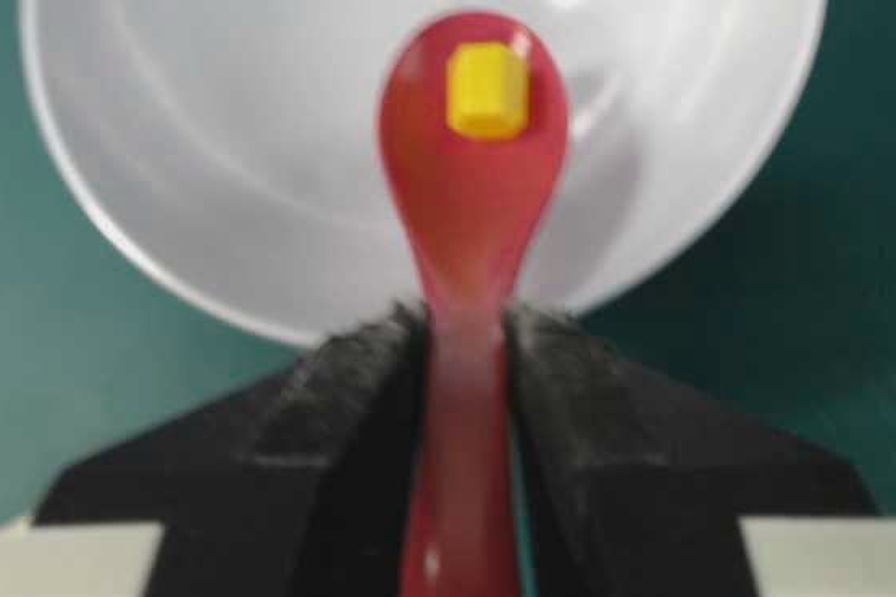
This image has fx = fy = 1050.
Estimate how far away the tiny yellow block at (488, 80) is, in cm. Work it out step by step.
Real size ≈ 1.8 cm
Edges: (486, 141), (490, 43)
Apparent size = √((490 - 486)² + (141 - 43)²) = 98 px
Depth = focal length · real size / apparent size = 1050 · 1.8 / 98 = 19.3 cm
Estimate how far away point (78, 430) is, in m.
0.098
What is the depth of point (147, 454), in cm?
9.2
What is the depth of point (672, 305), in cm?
23.7
